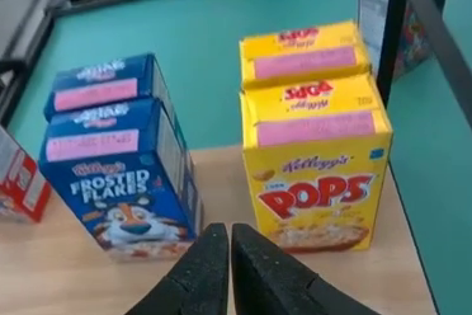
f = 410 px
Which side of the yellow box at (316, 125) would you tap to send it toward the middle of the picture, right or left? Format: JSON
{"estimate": "right"}
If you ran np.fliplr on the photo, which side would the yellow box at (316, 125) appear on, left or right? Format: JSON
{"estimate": "left"}
